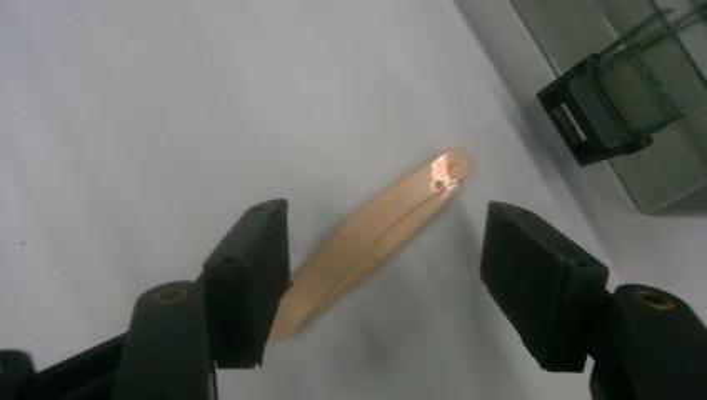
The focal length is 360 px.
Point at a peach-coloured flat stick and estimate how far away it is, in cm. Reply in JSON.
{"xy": [376, 242], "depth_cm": 10.9}
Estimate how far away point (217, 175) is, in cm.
11.9
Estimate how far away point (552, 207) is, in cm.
11.6
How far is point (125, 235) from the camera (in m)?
0.118
